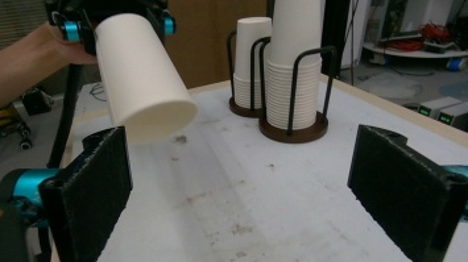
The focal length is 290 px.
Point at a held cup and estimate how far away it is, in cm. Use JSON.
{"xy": [141, 79], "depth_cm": 20.1}
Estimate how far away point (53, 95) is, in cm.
251.2
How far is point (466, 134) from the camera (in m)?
0.43
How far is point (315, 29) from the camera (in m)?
0.36
